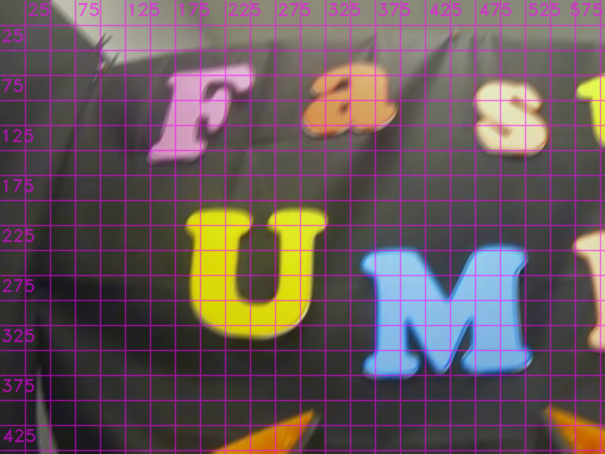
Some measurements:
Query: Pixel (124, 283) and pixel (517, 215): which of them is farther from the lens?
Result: pixel (124, 283)
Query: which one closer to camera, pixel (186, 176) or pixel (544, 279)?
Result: pixel (544, 279)
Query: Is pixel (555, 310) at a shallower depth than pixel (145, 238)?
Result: yes
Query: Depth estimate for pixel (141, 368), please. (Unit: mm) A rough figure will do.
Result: 955 mm
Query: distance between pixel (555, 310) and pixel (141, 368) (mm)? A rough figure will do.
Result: 948 mm
